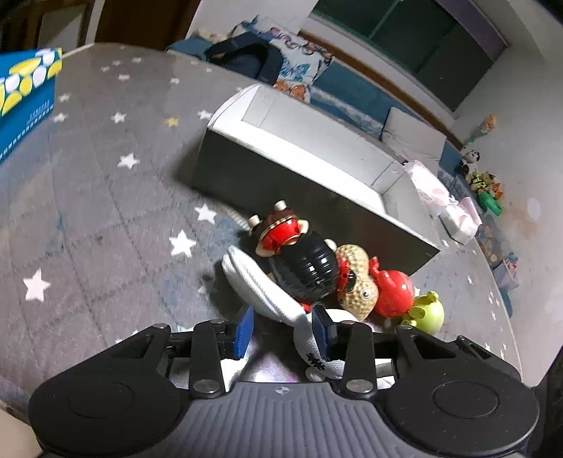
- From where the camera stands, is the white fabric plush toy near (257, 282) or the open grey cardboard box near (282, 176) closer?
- the white fabric plush toy
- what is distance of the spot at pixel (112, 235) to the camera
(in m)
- The camera is 0.165 m from the spot at pixel (112, 235).
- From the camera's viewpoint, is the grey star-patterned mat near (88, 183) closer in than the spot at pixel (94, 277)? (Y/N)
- N
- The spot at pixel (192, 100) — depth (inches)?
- 13.2 in from the camera.
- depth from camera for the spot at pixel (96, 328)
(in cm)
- Roughly 12.3 cm.
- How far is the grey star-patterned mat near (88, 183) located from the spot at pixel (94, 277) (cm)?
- Somewhere around 9.4 cm.
